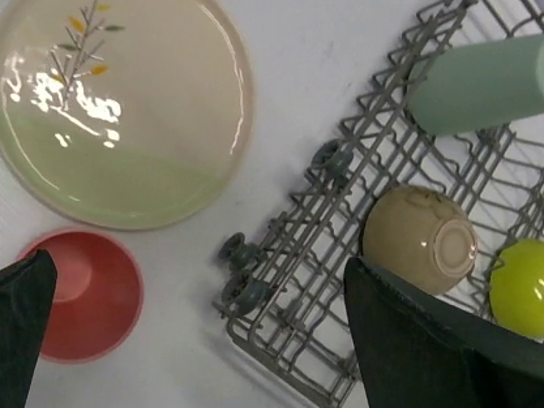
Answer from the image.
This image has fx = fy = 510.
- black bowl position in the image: No black bowl visible
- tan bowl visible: True
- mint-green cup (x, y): <500, 81>
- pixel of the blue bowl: Not visible
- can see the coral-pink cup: True
